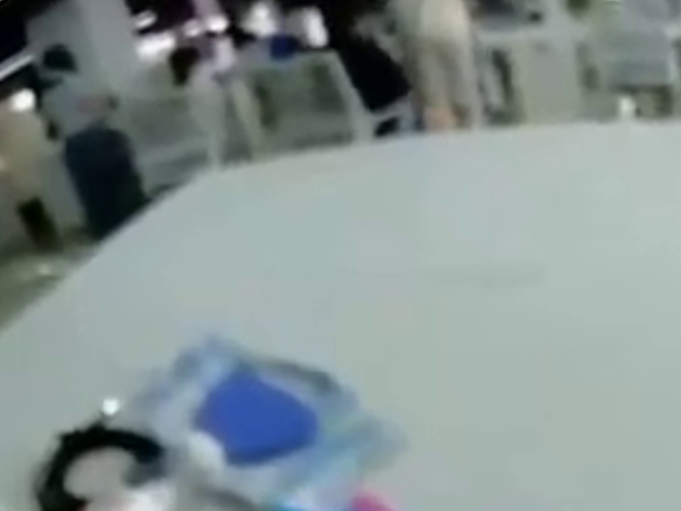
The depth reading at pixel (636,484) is 26.5 cm.
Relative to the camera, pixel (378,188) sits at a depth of 83.6 cm.
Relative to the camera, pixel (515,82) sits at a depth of 293.2 cm.
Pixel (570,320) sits 42.6 cm from the camera.
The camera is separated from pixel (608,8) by 258.0 cm.
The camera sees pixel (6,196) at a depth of 457.8 cm.
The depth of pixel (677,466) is 26.7 cm.
